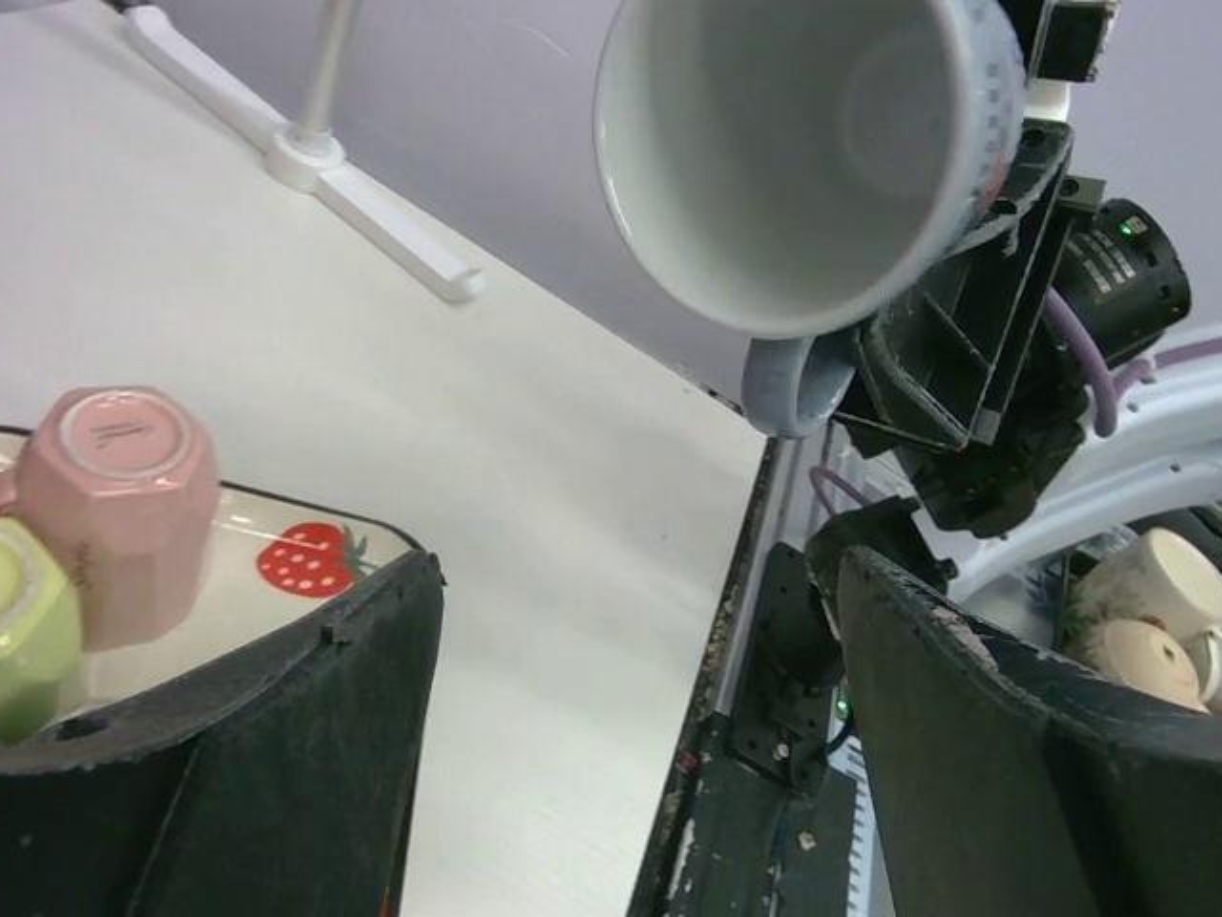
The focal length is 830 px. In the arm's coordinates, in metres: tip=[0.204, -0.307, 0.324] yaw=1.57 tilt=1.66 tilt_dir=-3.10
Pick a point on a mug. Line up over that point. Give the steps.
Mug: at (107, 488)
Where the gripper would land: below the image
Gap right in the image ~ -0.136 m
Gap up in the image ~ 0.129 m
Image right, in the arm's axes = (cos(yaw), sin(yaw)) = (cos(1.57), sin(1.57)) = (0.001, 1.000)
Image up, in the arm's axes = (-sin(yaw), cos(yaw)) = (-1.000, 0.001)
Move = gap right * image right + gap up * image up = -0.136 * (0.001, 1.000) + 0.129 * (-1.000, 0.001) = (-0.129, -0.136) m
Goal = tip + move = (0.204, -0.307) + (-0.129, -0.136) = (0.075, -0.443) m
Length of the move = sqrt((-0.129)**2 + (-0.136)**2) = 0.187 m
Lined up already (within 0.02 m)? 0.187 >= 0.02, so no
